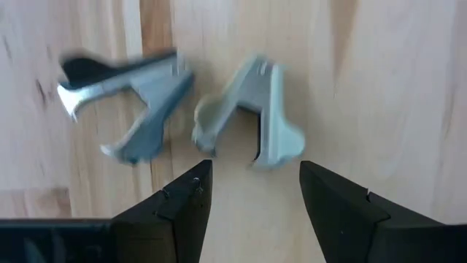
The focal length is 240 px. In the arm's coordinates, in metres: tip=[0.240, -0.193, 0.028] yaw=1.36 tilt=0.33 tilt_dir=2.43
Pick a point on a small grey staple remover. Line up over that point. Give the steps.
Small grey staple remover: at (159, 77)
Where the gripper would land: (244, 163)
Offset right in the image ≈ -0.044 m
Offset up in the image ≈ 0.045 m
Image right, in the arm's axes = (cos(yaw), sin(yaw)) = (cos(1.36), sin(1.36)) = (0.209, 0.978)
Image up, in the arm's axes = (-sin(yaw), cos(yaw)) = (-0.978, 0.209)
Move = offset right × image right + offset up × image up = -0.044 × (0.209, 0.978) + 0.045 × (-0.978, 0.209) = (-0.053, -0.034) m
New position = tip + move = (0.240, -0.193) + (-0.053, -0.034) = (0.187, -0.227) m
Distance to move = √((-0.053)² + (-0.034)²) = 0.063 m
Lined up already (within 0.02 m)? 0.063 ≥ 0.02, so no
